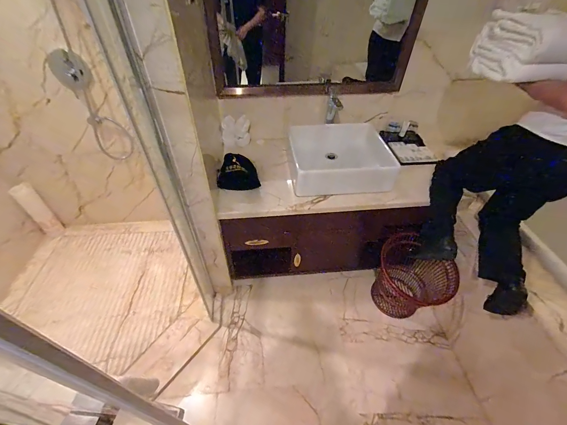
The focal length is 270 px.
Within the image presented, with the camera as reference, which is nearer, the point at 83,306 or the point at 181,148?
the point at 181,148

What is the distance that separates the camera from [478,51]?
3.202 ft

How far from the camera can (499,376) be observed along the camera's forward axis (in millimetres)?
1165

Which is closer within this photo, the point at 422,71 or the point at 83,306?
the point at 422,71

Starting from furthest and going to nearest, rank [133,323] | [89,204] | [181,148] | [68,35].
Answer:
[89,204]
[133,323]
[68,35]
[181,148]

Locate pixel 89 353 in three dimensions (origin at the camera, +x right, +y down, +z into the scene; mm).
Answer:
(-1028, 746, 1404)

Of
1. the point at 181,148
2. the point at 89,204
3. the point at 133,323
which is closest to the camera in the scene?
the point at 181,148

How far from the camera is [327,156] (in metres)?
1.425

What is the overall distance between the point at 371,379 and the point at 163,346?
43.22 inches

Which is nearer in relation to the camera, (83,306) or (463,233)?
(463,233)

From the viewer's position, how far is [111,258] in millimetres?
1935

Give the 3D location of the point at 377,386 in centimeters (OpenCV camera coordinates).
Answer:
(45.7, 85.2, 129.6)

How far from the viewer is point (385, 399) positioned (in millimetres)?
1260

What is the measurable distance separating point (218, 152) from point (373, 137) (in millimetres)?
921

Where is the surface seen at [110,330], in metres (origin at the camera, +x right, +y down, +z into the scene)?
(-0.970, 0.661, 1.491)

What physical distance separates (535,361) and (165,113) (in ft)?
5.185

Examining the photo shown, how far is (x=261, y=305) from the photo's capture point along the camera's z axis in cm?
157.7

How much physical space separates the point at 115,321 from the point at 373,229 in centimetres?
156.8

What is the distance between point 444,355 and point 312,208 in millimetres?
1064

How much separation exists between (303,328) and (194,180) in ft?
3.309

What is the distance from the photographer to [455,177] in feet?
4.075

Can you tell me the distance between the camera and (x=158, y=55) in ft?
2.295

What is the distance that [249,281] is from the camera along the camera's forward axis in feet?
5.538
